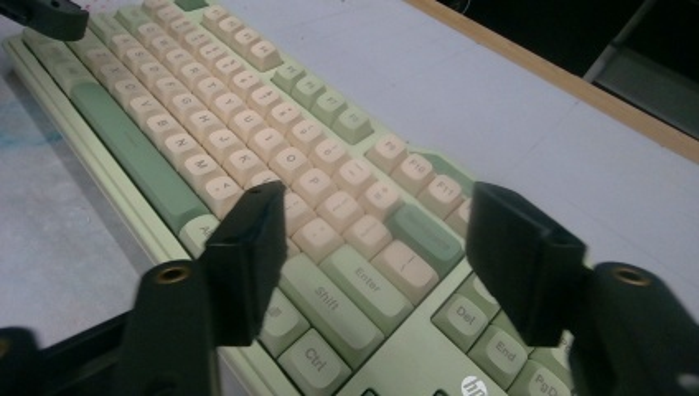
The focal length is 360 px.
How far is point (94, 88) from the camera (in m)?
0.20
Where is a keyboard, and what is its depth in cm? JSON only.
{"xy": [195, 116], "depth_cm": 19.7}
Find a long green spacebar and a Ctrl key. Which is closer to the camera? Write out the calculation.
Long green spacebar: pixel (178, 205), depth ≈ 16.1 cm
Ctrl key: pixel (317, 368), depth ≈ 12.8 cm
Compare the depths: 12.8 < 16.1
Closer: Ctrl key
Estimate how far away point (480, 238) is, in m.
0.10
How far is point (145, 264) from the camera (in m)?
0.17
